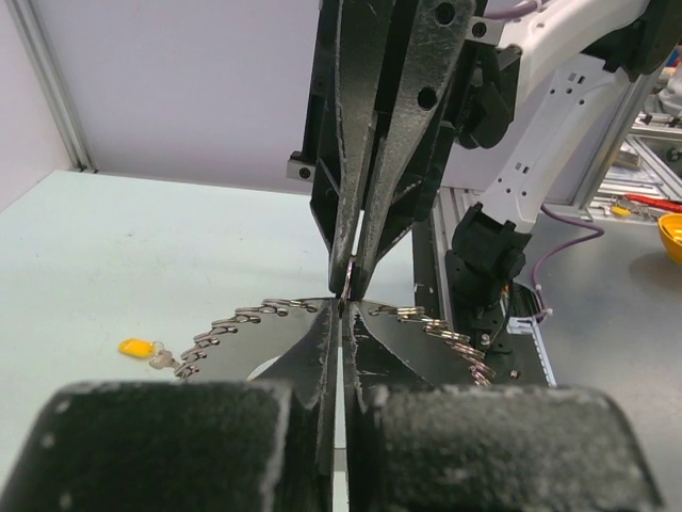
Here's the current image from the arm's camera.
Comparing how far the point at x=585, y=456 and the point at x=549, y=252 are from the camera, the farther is the point at x=549, y=252.
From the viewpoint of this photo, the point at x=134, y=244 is 65.8 centimeters away.
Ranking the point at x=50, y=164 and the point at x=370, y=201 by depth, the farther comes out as the point at x=50, y=164.
